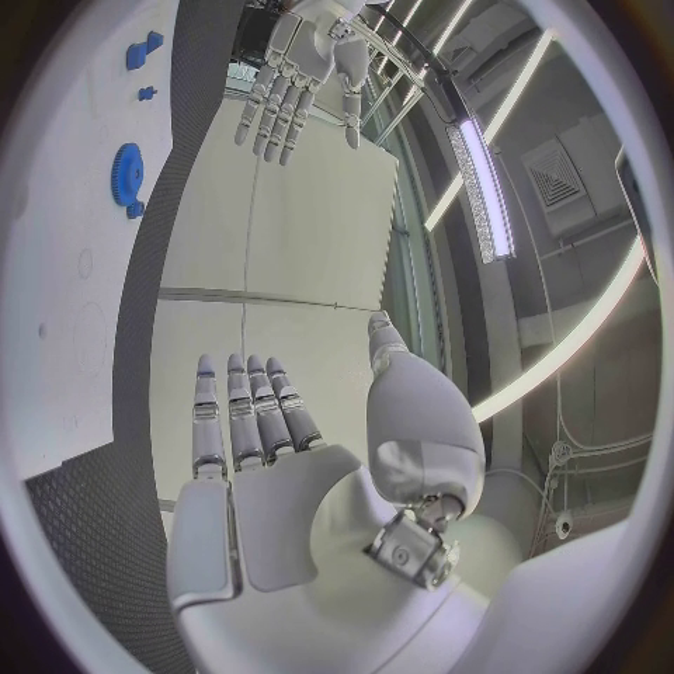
1. Give me the depth of the point at column 362, row 281.
[A] 29.1 centimetres
[B] 62.4 centimetres
[C] 13.5 centimetres
[D] 134.1 centimetres
D
2. is the point at column 358, row 291 nearer to camera compared to the point at column 179, row 181
[A] No
[B] Yes
A
3. Let me know the depth of the point at column 325, row 188.
[A] 101.9 centimetres
[B] 60.4 centimetres
[C] 35.8 centimetres
[D] 172.0 centimetres
A
4. Estimate how far the point at column 174, row 205 lies from the point at column 353, row 177 in the physical scene.
[A] 464.4 centimetres
[B] 107.5 centimetres
[C] 223.4 centimetres
B
5. Could you estimate how far the point at column 360, row 278 is from the camera?
[A] 132.8 centimetres
[B] 191.0 centimetres
A
6. At what distance from the camera does the point at column 174, row 205 appear?
[A] 20.5 centimetres
[B] 42.5 centimetres
[C] 29.5 centimetres
C
7. dist the point at column 360, row 278 to the point at column 358, row 291?
[A] 1.7 centimetres
[B] 0.8 centimetres
[C] 3.6 centimetres
[D] 7.5 centimetres
D
